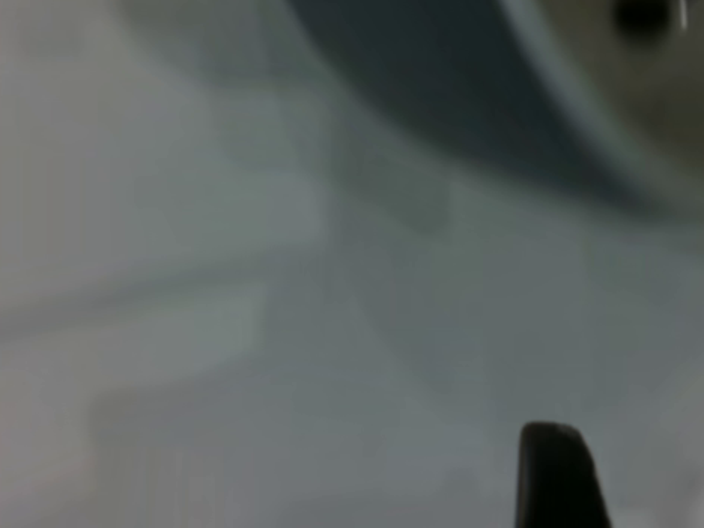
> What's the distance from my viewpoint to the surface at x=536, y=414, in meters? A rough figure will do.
about 0.20 meters
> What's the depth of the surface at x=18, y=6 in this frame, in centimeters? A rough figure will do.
about 16 centimeters
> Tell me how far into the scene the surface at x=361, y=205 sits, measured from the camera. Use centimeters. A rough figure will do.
about 18 centimeters
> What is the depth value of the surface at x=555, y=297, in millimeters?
about 194 millimeters
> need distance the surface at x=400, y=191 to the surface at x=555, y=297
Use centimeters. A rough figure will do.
about 4 centimeters
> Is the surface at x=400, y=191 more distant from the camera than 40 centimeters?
nope
